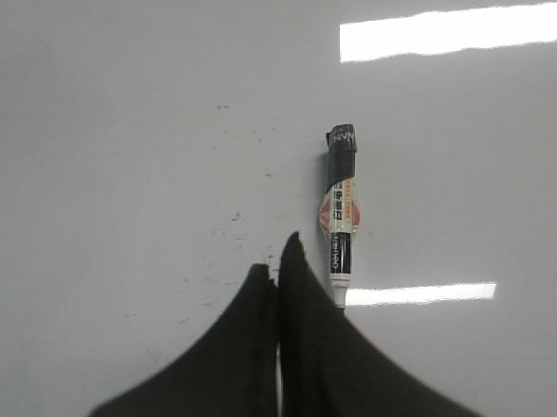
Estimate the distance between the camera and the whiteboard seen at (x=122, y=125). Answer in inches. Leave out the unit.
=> 14.7
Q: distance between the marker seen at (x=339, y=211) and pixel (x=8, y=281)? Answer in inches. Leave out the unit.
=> 9.8
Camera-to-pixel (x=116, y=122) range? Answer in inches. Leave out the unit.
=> 14.8
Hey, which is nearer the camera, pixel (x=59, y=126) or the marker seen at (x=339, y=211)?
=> marker seen at (x=339, y=211)
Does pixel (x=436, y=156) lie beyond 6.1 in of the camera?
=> Yes.
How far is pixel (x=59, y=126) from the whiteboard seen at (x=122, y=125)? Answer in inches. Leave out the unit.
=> 2.0
